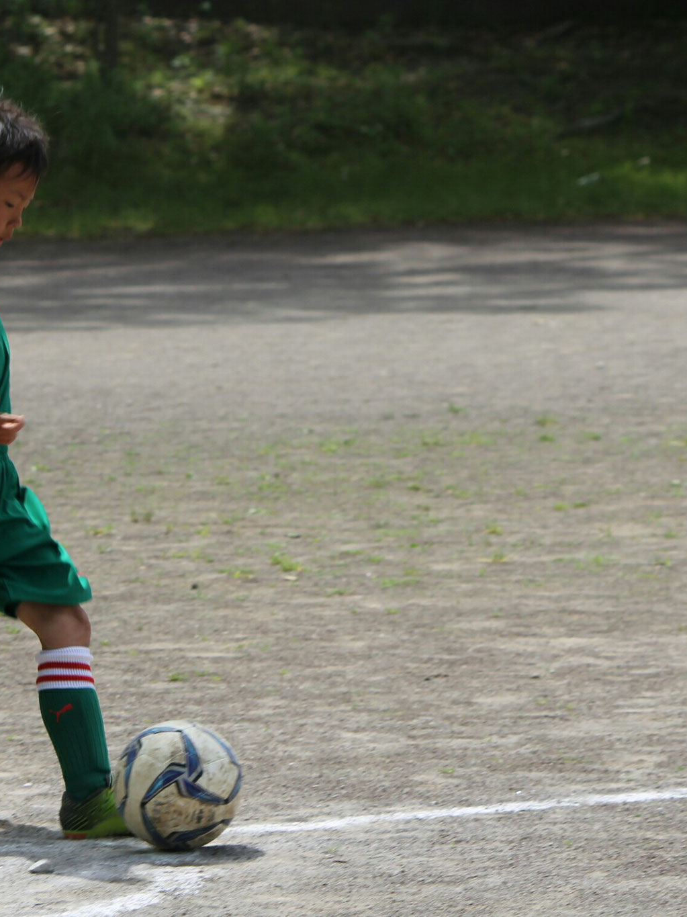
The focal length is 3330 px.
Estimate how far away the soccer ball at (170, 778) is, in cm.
750.4
